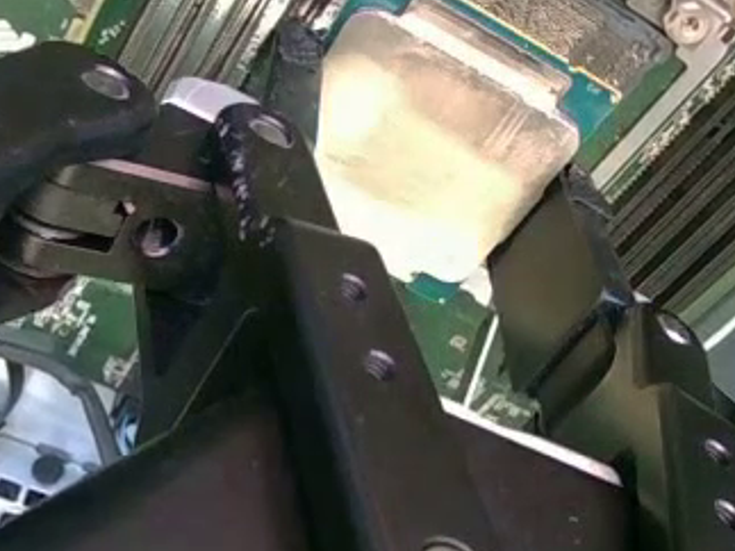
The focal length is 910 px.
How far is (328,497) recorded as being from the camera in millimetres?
68

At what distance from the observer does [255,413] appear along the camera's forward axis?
0.078 metres

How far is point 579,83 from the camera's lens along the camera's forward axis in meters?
0.140

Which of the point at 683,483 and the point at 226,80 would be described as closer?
the point at 683,483

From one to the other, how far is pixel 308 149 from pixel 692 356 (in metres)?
0.056

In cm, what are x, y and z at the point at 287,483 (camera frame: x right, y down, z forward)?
(-0.6, 1.6, 7.3)

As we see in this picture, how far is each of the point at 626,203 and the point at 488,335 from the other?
5.6 cm

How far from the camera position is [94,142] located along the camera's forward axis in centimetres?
9.5

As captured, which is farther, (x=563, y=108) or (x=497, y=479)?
(x=563, y=108)

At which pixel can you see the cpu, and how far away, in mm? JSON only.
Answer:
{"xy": [442, 110], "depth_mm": 138}

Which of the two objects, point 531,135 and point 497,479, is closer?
point 497,479

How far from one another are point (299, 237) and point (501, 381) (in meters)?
0.186

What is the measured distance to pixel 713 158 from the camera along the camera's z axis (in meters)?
0.212

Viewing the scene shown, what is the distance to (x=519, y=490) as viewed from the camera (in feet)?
0.281

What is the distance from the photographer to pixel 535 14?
0.619 ft

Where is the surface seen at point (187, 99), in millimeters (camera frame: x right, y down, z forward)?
(-24, -24, 120)

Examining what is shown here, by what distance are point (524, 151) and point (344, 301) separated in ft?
0.221

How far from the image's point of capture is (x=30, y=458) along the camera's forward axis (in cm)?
30.6
